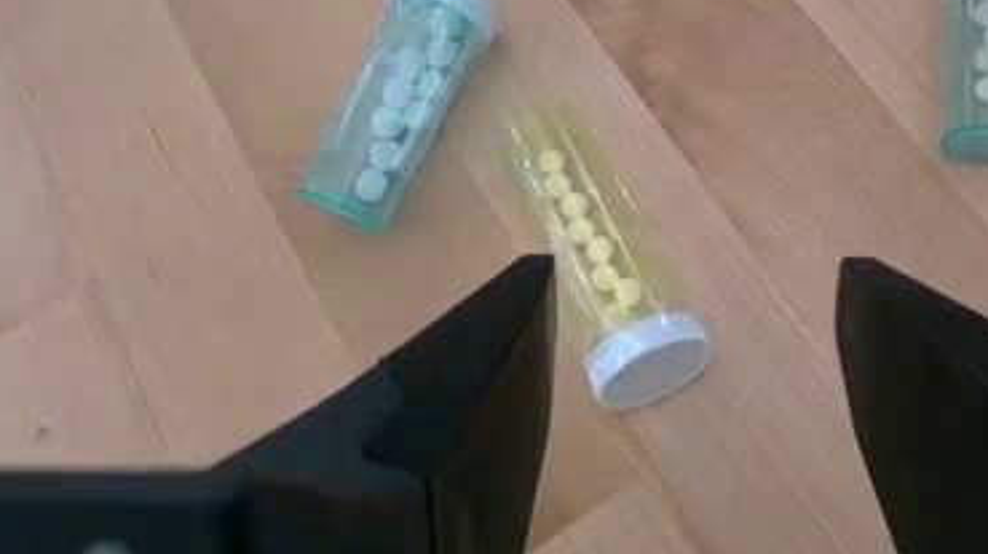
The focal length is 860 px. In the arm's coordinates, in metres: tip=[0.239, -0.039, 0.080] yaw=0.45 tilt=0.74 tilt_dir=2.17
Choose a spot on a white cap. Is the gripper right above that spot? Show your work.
White cap: at (651, 357)
Going straight down, the gripper lands at: (720, 387)
Error right in the picture ≈ -0.013 m
Error up in the picture ≈ 0.004 m
Picture right, in the arm's axes = (cos(yaw), sin(yaw)) = (cos(0.45), sin(0.45)) = (0.900, 0.435)
Picture up, in the arm's axes = (-sin(yaw), cos(yaw)) = (-0.435, 0.900)
Move = error right · picture right + error up · picture up = -0.013 · (0.900, 0.435) + 0.004 · (-0.435, 0.900) = (-0.013, -0.002) m
Goal = tip + move = (0.239, -0.039) + (-0.013, -0.002) = (0.226, -0.041) m
Distance to move = √((-0.013)² + (-0.002)²) = 0.013 m
Lined up (within 0.02 m)? 0.013 < 0.02, so yes
